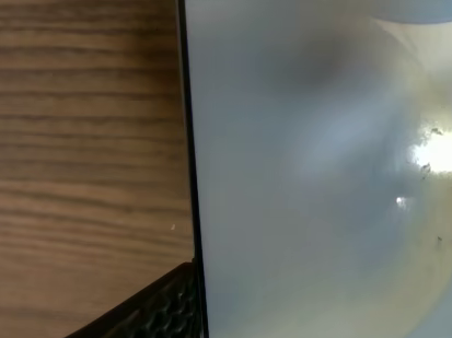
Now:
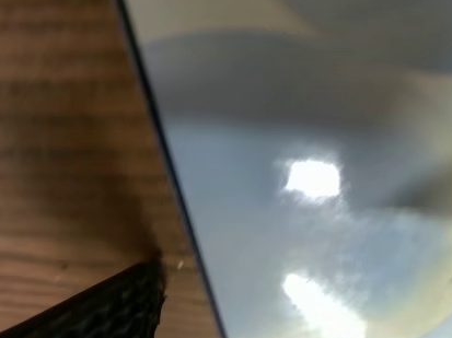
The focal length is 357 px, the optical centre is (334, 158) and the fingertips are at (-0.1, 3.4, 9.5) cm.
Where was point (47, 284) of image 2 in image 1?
[111, 226]
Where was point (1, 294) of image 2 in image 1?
[72, 234]
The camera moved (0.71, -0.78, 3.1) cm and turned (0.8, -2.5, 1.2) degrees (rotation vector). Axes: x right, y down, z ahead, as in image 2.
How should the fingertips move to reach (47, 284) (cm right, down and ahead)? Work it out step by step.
Match in image 1: (111, 226)
Lens distortion: small
With the camera's turn undone = (111, 226) rotated by (-0.8, 2.5, -1.2) degrees = (133, 234)
Parallax in x = 133 − 47 = 86 px
Pixels from centre = 133 − 334 = -201 px
Depth = (focal length × move right − pixels from centre × move ahead) / parallax = (357 × 0.71 − (-201) × 3.1) / 86 = (253.47 − (-623.1)) / 86 = 876.57 / 86 = 10.2 cm
Right of the camera = (x − centre x) × depth / focal length = (47 − 334) × 10.2 / 357 = -8.2 cm
Down from the camera = (y − centre y) × depth / focal length = (284 − 158) × 10.2 / 357 = 3.6 cm
Offset = (right, down, depth) − fingertips = (-8.2, 3.6, 10.2) − (-0.1, 3.4, 9.5) = (-8.1, 0.2, 0.7) cm
Would the fingertips close on that exact spot? no
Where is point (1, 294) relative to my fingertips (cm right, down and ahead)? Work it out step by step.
Match in image 1: (72, 234)
Lens distortion: small
With the camera's turn undone = (72, 234) rotated by (-0.8, 2.5, -1.2) degrees = (96, 242)
Parallax in x = 96 − 1 = 95 px
Pixels from centre = 96 − 334 = -238 px
Depth = (focal length × move right − pixels from centre × move ahead) / parallax = (357 × 0.71 − (-238) × 3.1) / 95 = (253.47 − (-737.8)) / 95 = 991.27 / 95 = 10.4 cm
Right of the camera = (x − centre x) × depth / focal length = (1 − 334) × 10.4 / 357 = -9.7 cm
Down from the camera = (y − centre y) × depth / focal length = (294 − 158) × 10.4 / 357 = 4.0 cm
Offset = (right, down, depth) − fingertips = (-9.7, 4.0, 10.4) − (-0.1, 3.4, 9.5) = (-9.6, 0.6, 0.9) cm
Would the fingertips close on that exact spot? no
